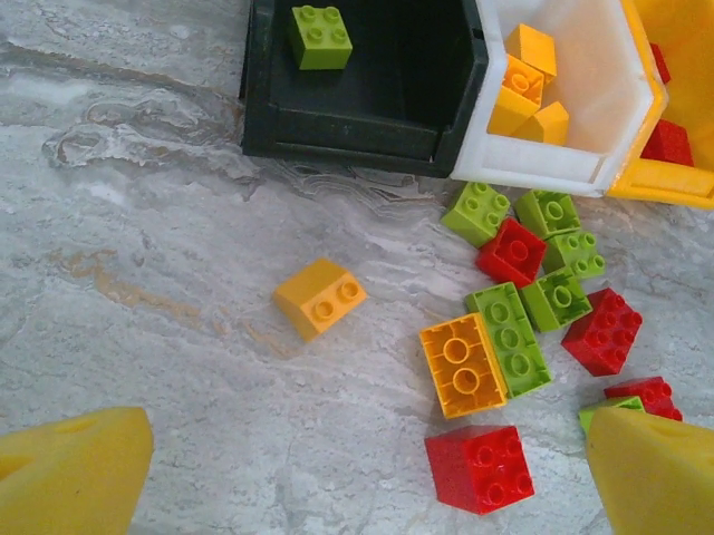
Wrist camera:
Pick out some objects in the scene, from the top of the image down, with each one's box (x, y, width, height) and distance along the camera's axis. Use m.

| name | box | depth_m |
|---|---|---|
| black plastic bin | [241, 0, 247, 177] | 0.299 |
| white plastic bin | [452, 0, 202, 196] | 0.293 |
| green toy brick | [288, 6, 65, 64] | 0.264 |
| orange toy brick | [504, 23, 53, 61] | 0.317 |
| red toy brick | [650, 43, 20, 41] | 0.374 |
| orange toy brick | [488, 55, 56, 81] | 0.278 |
| red toy brick | [641, 119, 53, 47] | 0.337 |
| green toy brick | [441, 183, 69, 64] | 0.270 |
| green toy brick | [514, 191, 67, 49] | 0.289 |
| red toy brick | [475, 218, 72, 71] | 0.273 |
| green toy brick | [543, 231, 63, 49] | 0.287 |
| orange toy brick | [273, 259, 94, 82] | 0.206 |
| green toy brick | [519, 268, 73, 64] | 0.265 |
| green toy brick | [465, 282, 87, 116] | 0.257 |
| red toy brick | [562, 289, 81, 88] | 0.268 |
| orange toy brick | [419, 313, 87, 105] | 0.226 |
| red toy brick | [604, 377, 79, 44] | 0.265 |
| red toy brick | [425, 426, 109, 89] | 0.196 |

